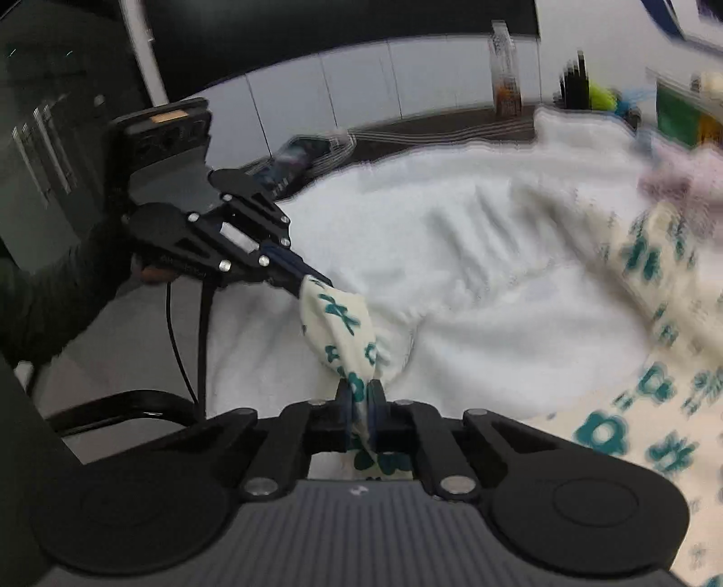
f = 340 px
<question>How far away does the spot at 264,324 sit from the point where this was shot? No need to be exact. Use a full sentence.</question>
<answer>The distance from the camera to the spot at 264,324 is 0.24 meters.</answer>
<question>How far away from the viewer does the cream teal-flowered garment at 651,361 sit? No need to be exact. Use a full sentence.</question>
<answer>The camera is separated from the cream teal-flowered garment at 651,361 by 0.17 meters.</answer>
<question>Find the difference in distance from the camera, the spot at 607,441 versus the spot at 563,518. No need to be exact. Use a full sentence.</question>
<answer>The camera's distance to the spot at 607,441 is greater than its distance to the spot at 563,518 by 0.10 meters.</answer>
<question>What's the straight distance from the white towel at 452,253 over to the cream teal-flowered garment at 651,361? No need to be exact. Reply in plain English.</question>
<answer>Straight-line distance, the white towel at 452,253 to the cream teal-flowered garment at 651,361: 0.18 meters.</answer>
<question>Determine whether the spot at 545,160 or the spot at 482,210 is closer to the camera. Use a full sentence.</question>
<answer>Depth-wise, of the spot at 545,160 and the spot at 482,210, the nearer is the spot at 482,210.</answer>
